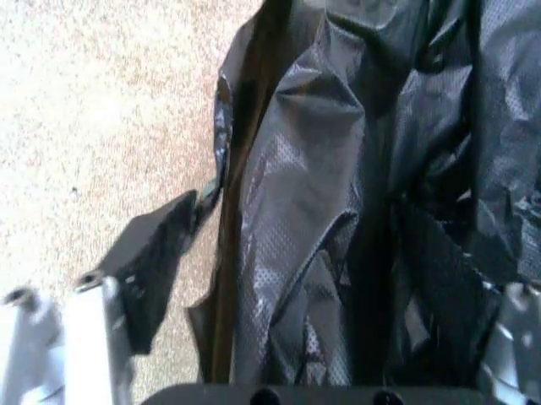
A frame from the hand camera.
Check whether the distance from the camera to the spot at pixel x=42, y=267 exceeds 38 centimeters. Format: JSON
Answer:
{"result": false}
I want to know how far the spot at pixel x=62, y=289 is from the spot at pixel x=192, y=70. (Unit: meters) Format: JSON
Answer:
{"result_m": 0.236}
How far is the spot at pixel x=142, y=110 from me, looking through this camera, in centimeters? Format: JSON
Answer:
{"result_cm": 32.6}
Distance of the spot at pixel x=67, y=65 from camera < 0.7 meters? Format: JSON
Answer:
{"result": true}
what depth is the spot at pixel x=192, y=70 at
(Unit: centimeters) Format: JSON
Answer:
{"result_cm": 34.6}
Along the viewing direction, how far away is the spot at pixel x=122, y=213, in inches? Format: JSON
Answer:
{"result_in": 11.9}
